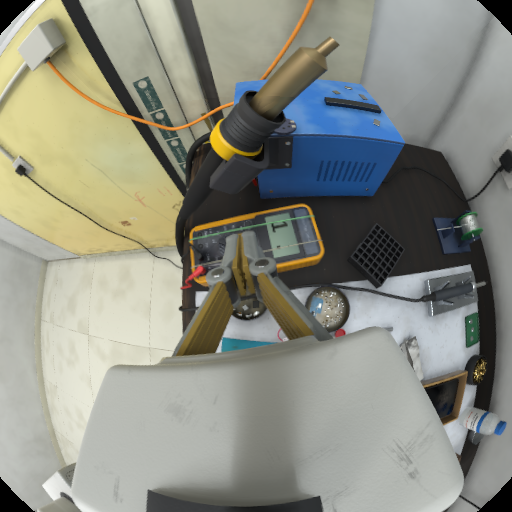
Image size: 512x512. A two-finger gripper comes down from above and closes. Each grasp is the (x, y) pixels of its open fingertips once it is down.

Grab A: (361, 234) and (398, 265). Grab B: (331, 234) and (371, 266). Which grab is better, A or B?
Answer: A

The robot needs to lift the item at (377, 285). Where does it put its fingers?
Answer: [[356, 237], [394, 273]]

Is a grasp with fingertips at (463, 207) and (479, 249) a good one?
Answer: Yes

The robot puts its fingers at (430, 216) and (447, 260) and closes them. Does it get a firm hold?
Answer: No

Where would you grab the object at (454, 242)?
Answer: [[458, 209], [471, 247]]

